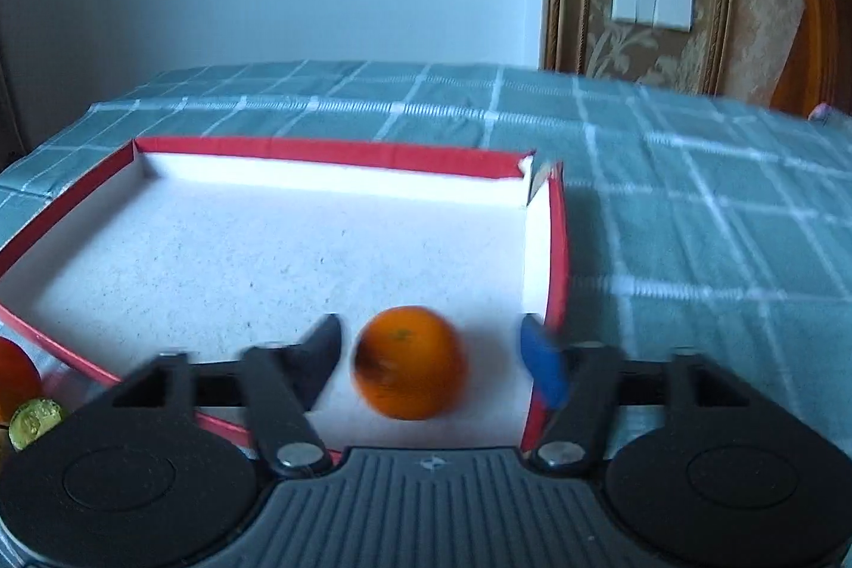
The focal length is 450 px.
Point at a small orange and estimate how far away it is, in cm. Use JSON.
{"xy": [411, 369], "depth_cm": 14.4}
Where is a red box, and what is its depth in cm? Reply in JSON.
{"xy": [557, 249], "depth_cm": 19.7}
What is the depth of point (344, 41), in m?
0.767
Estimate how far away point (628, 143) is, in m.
0.365
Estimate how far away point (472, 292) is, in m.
0.216
